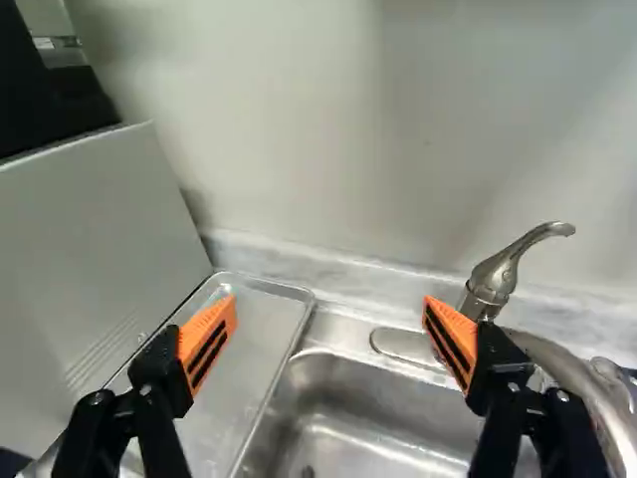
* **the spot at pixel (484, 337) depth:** 119 mm
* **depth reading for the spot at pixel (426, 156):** 300 mm
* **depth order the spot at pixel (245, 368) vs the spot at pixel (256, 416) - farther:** The spot at pixel (245, 368)
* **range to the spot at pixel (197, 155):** 395 mm
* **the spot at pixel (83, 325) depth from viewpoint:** 275 mm
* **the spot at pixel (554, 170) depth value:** 265 mm
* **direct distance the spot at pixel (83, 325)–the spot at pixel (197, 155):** 287 mm
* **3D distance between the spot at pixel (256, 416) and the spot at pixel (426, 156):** 396 mm
